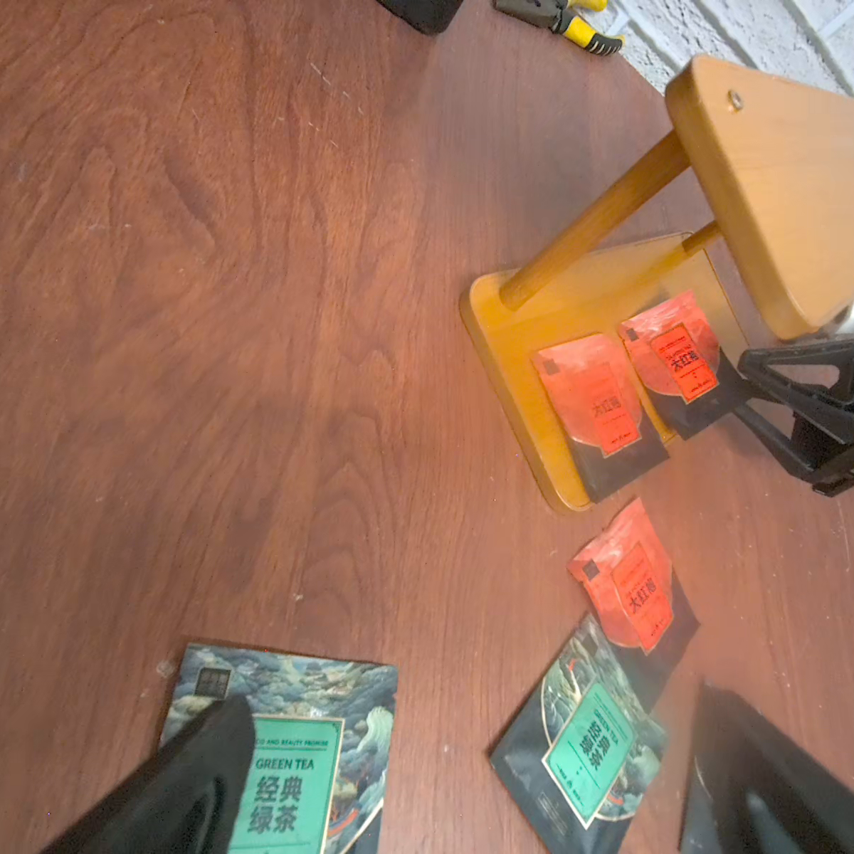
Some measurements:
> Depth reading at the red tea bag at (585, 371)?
29.6cm
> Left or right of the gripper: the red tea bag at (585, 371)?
Right
